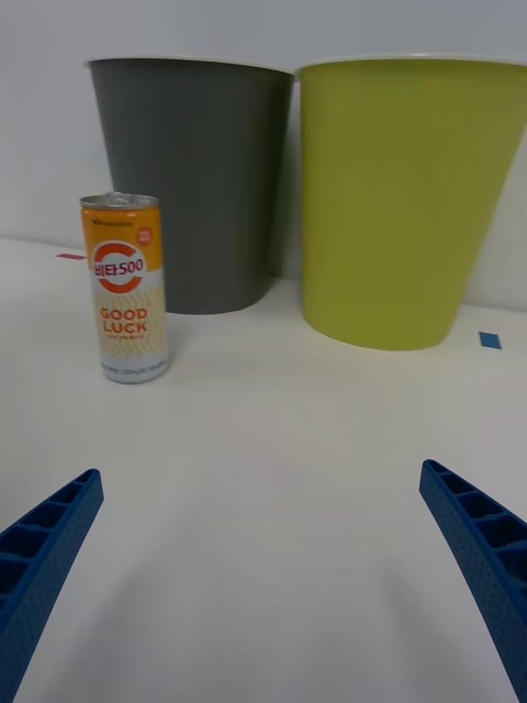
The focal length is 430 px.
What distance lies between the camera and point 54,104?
0.57 meters

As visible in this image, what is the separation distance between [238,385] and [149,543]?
152 mm

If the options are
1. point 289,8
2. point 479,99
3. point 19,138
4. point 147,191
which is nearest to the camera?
point 479,99

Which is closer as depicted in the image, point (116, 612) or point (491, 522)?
point (491, 522)

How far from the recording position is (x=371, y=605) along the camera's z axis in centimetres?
18.6

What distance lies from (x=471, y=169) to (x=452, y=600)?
0.29 m

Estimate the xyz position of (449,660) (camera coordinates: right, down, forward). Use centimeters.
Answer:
(7.4, 12.1, 16.8)

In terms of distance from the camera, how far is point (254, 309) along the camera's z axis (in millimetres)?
481

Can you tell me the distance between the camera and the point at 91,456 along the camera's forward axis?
26.0 centimetres

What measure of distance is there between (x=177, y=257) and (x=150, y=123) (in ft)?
0.39

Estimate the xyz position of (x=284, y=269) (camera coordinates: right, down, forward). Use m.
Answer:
(0.031, -0.112, 0.585)

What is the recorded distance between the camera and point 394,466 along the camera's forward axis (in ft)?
0.87

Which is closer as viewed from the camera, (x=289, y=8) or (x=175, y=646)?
(x=175, y=646)

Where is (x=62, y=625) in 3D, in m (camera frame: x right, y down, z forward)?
(-0.081, 0.111, 0.173)

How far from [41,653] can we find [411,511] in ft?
0.60

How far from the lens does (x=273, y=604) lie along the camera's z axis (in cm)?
18.5

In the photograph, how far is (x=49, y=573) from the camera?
0.11 m

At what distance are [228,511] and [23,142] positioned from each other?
63.5cm

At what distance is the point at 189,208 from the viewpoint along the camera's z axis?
0.40 m

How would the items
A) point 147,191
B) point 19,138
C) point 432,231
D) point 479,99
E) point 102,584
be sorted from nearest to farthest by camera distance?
point 102,584
point 479,99
point 432,231
point 147,191
point 19,138

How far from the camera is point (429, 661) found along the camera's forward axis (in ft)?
0.55

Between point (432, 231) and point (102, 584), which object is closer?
point (102, 584)

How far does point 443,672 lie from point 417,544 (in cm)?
5.8
